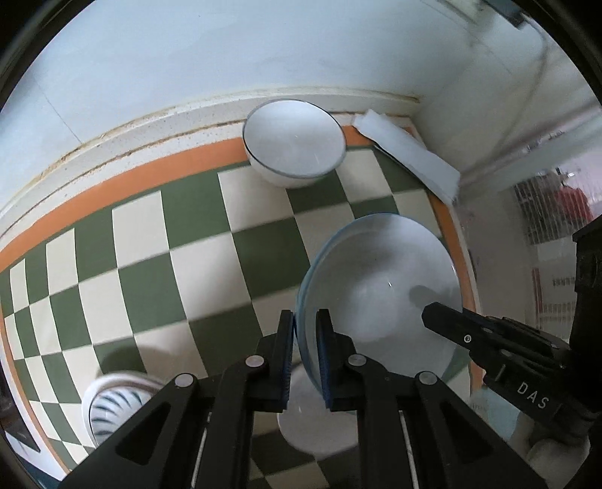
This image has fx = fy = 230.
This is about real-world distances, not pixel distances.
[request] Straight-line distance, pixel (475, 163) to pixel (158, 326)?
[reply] About 576 millimetres.
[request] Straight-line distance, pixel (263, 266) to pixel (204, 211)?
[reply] About 99 millimetres.
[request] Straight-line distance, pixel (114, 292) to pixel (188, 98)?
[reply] About 271 millimetres.
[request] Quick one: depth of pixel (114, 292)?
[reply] About 214 millimetres.
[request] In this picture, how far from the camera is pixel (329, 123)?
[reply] About 261 millimetres.
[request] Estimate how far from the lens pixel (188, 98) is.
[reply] About 229 millimetres.
